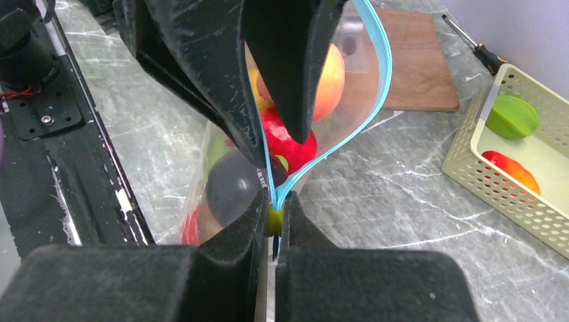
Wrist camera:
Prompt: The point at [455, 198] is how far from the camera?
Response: About 45.9 centimetres from the camera.

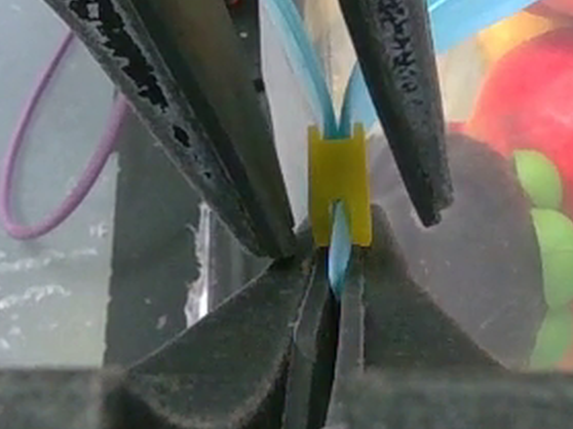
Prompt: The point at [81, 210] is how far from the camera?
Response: About 50.6 centimetres from the camera.

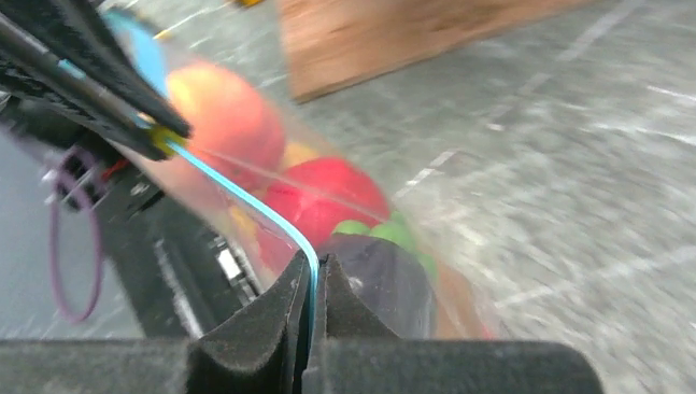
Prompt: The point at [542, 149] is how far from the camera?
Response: About 38.2 centimetres from the camera.

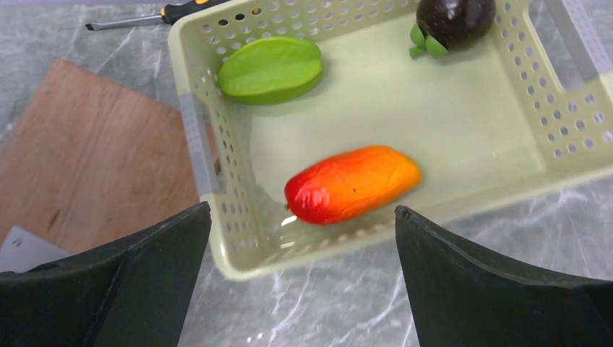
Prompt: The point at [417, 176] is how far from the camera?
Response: About 25.6 centimetres from the camera.

